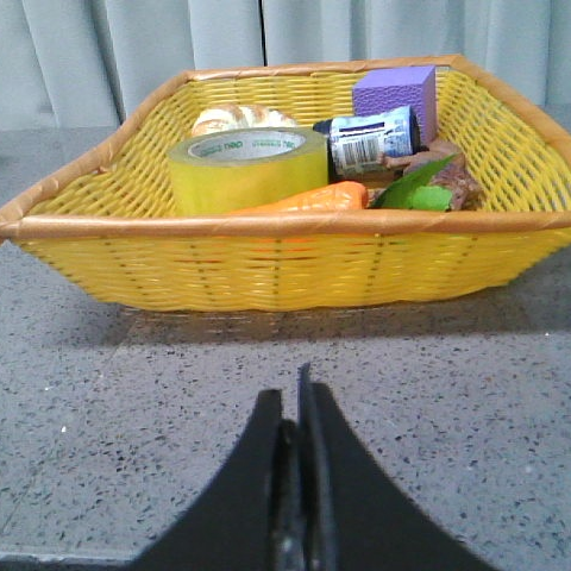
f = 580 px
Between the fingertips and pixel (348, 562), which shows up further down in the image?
In the image, pixel (348, 562) appears further down.
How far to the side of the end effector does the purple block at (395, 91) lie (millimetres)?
For the purple block at (395, 91): 85 millimetres right.
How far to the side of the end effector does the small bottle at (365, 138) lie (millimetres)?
For the small bottle at (365, 138): 55 millimetres right.
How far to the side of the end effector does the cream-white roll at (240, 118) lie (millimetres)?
For the cream-white roll at (240, 118): 43 millimetres left.
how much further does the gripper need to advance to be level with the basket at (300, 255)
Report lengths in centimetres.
15.1 centimetres along the approach axis.
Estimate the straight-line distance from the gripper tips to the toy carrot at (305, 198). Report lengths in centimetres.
approx 22.6 centimetres
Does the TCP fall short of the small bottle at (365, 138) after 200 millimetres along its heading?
Yes.
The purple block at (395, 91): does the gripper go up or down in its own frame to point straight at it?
It's up.
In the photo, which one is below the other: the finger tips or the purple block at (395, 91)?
In the photo, the finger tips are below the purple block at (395, 91).
